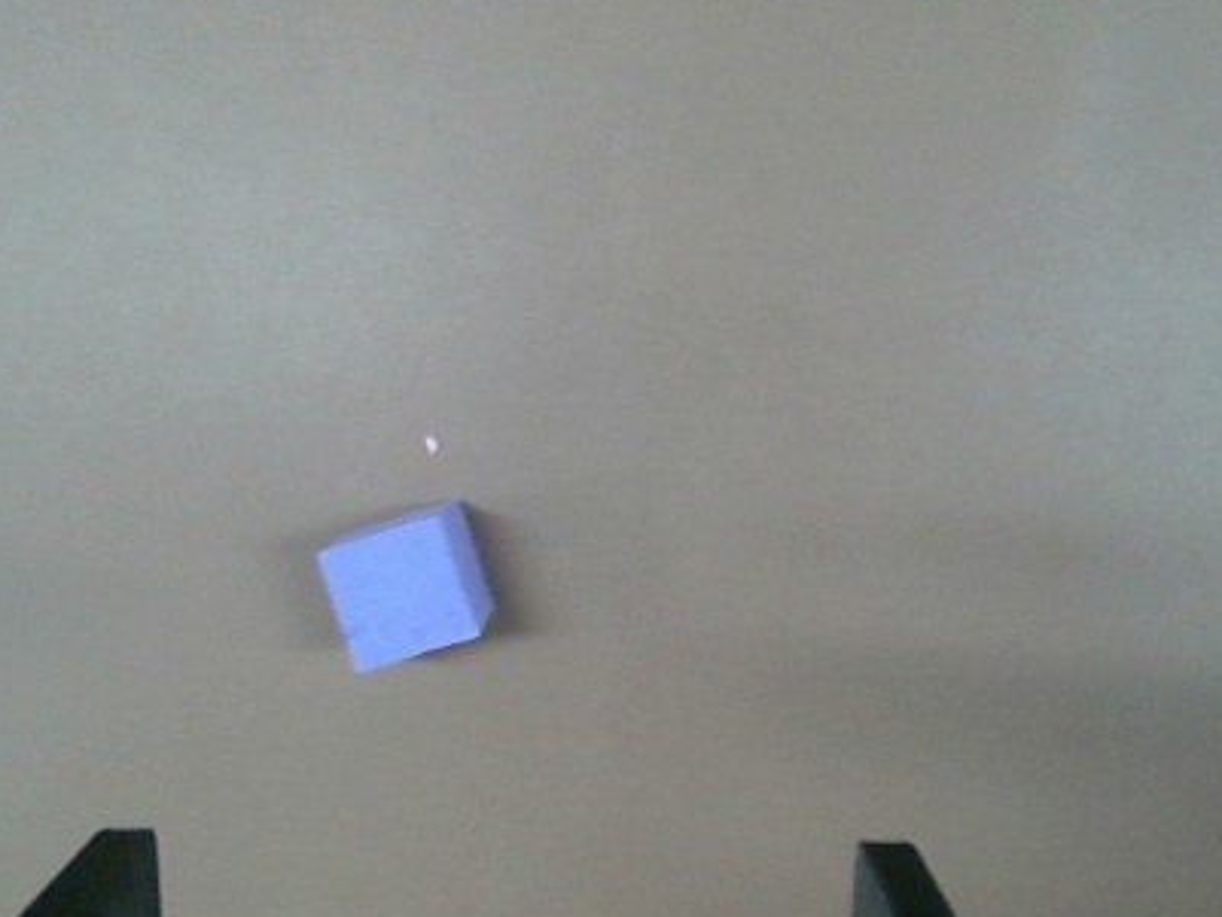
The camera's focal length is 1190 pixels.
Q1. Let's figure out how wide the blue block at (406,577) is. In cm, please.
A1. Maybe 6.9 cm.

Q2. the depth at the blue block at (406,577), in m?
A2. The camera is 0.541 m from the blue block at (406,577).

